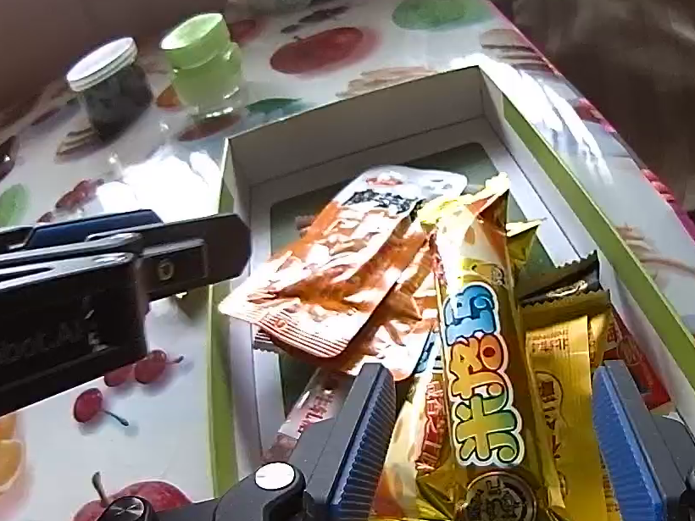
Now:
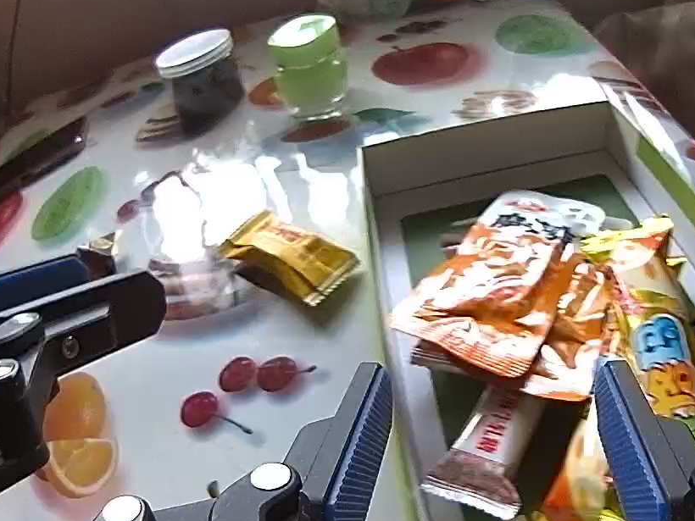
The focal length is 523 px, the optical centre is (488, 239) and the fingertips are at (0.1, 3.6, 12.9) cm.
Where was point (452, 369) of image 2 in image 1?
[282, 352]
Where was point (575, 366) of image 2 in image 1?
[405, 344]
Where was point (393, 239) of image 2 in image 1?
[262, 227]
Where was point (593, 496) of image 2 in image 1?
[406, 484]
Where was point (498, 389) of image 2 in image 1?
[324, 370]
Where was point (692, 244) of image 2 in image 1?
[557, 206]
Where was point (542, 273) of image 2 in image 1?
[381, 247]
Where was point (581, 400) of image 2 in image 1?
[403, 379]
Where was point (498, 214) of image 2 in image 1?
[353, 192]
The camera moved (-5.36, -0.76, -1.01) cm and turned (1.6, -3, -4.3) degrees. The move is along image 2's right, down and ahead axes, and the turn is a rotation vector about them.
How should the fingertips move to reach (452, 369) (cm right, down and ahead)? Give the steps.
Same point in image 1: (282, 352)
Lens distortion: too large to triangulate
Depth ≈ 19.5 cm
Right of the camera ≈ -1.4 cm
Down from the camera ≈ 5.0 cm
From the fingertips = (right, down, depth) - fingertips = (-1.4, 5.0, 19.5) - (0.1, 3.6, 12.9) = (-1.5, 1.4, 6.6) cm
Is that point where the fingertips would close? no
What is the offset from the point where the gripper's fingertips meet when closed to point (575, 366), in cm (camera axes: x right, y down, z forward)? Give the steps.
Same point in image 1: (405, 344)
Lens distortion: small
Corrected for the turn = (405, 344) rotated by (-1.6, 3, 4.3) degrees = (424, 353)
Parallax in x = 424 - 575 = -151 px
Pixels from centre = 424 - 488 = -64 px
Depth = (focal length × move right - pixels from centre × move ahead) / parallax = (523 × (-5.36) - (-64) × (-1.01)) / (-151) = (-2803.28 - 64.64) / (-151) = -2867.92 / (-151) = 19.0 cm
Right of the camera = (x - centre x) × depth / focal length = (575 - 488) × 19.0 / 523 = 3.2 cm
Down from the camera = (y - centre y) × depth / focal length = (366 - 239) × 19.0 / 523 = 4.6 cm
From the fingertips = (right, down, depth) - fingertips = (3.2, 4.6, 19.0) - (0.1, 3.6, 12.9) = (3.1, 1.0, 6.1) cm
Is that point where the fingertips would close? no
